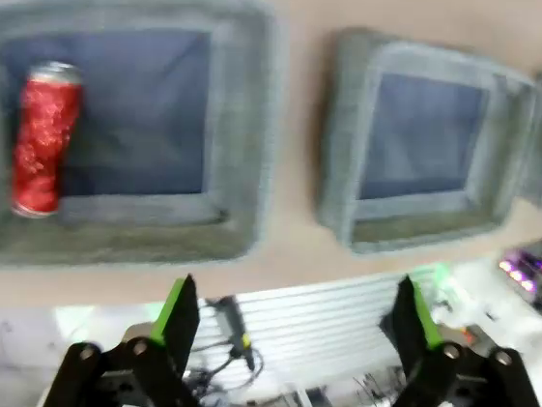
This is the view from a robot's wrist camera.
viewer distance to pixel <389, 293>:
0.764 metres.
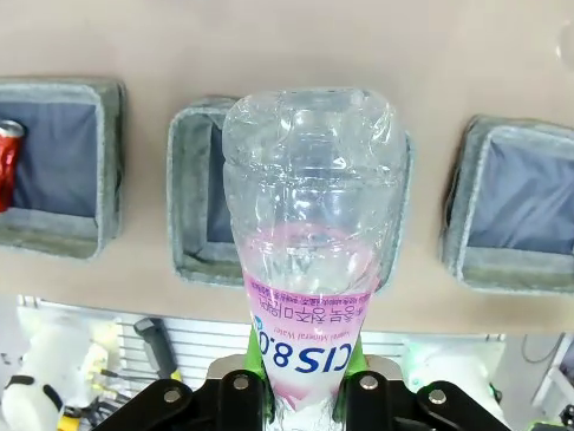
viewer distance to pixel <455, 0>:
0.489 metres.
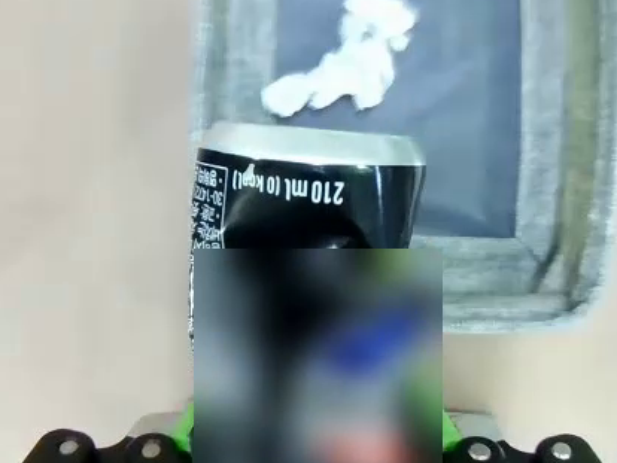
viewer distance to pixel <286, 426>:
0.110 metres.
